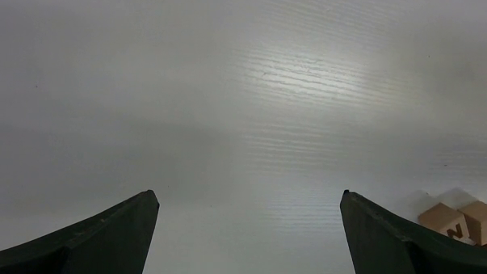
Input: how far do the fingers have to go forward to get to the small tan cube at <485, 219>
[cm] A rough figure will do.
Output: 7cm.
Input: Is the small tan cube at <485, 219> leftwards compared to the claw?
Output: No.
